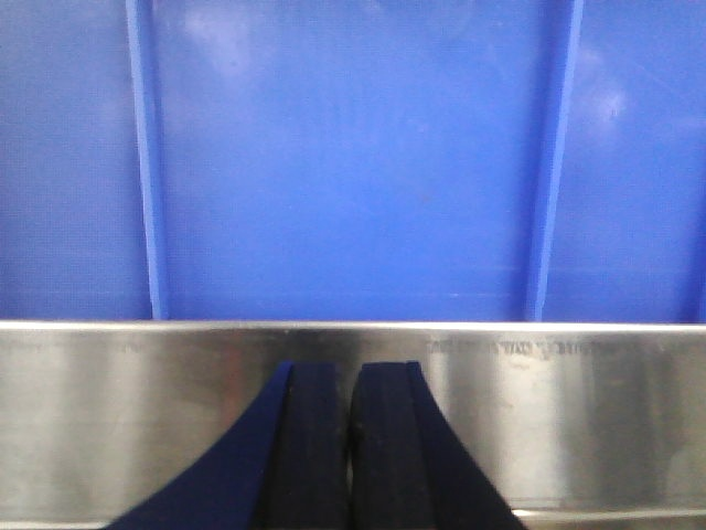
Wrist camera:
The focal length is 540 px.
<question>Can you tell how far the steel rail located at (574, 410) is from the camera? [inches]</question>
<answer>7.8</answer>
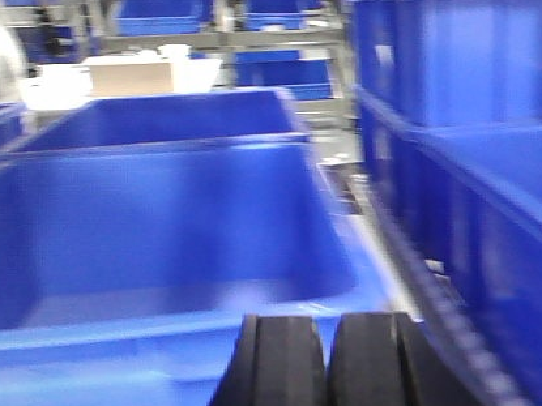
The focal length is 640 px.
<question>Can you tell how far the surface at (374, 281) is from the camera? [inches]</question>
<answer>13.9</answer>
